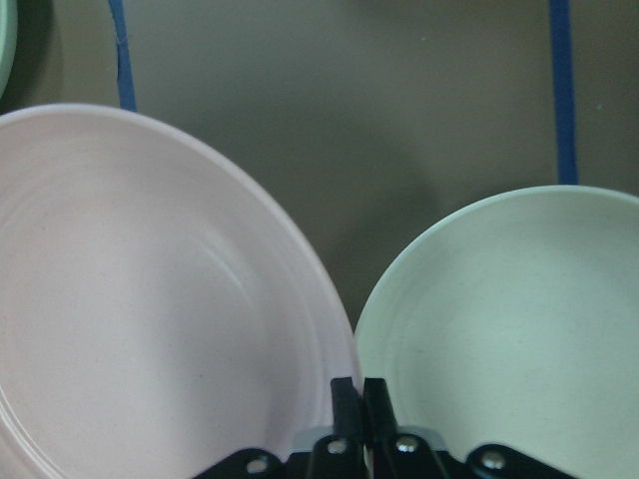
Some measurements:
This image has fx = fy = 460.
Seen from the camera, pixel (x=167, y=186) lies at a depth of 0.143 m.
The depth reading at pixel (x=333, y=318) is 0.139 m.
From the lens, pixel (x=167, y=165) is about 0.139 m away.
